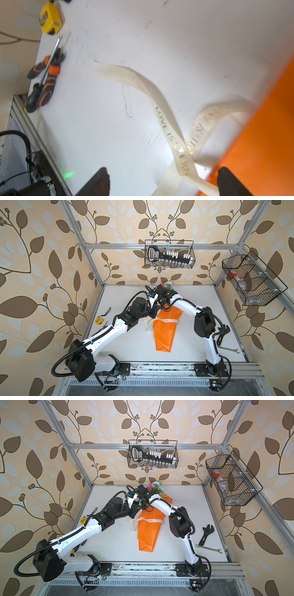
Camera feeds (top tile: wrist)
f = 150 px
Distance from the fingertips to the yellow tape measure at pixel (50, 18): 40 cm.
